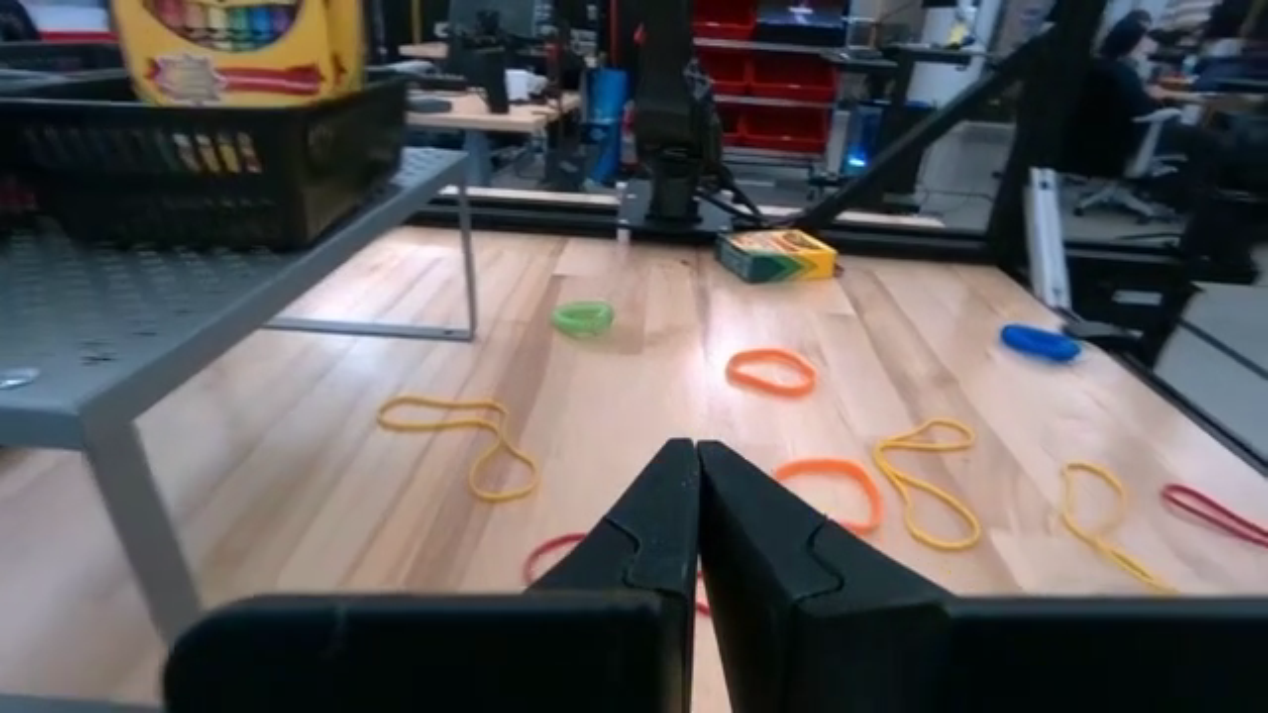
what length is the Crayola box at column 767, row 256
114 mm.

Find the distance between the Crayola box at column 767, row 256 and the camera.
611 mm.

